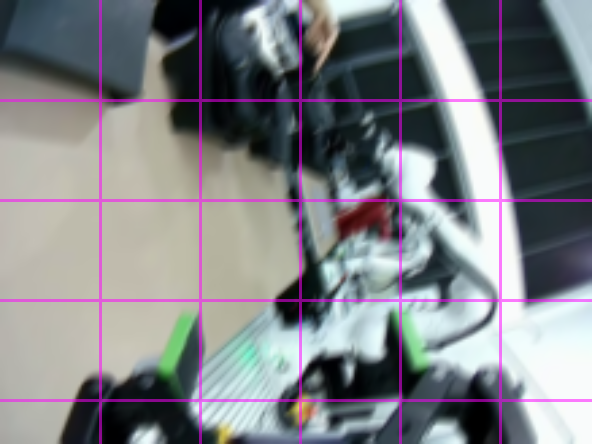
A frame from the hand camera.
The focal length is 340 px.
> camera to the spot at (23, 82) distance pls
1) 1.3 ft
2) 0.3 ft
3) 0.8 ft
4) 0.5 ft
3
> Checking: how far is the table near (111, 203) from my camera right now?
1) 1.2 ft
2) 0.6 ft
1
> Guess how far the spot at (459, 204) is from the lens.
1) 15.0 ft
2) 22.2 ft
1
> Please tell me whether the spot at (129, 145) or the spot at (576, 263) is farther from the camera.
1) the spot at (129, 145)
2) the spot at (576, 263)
2
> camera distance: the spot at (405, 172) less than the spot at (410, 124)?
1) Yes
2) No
1
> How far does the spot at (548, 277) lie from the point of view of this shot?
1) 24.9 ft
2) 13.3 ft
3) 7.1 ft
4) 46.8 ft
2
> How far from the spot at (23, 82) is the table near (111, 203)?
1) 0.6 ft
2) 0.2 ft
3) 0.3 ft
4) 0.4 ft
1
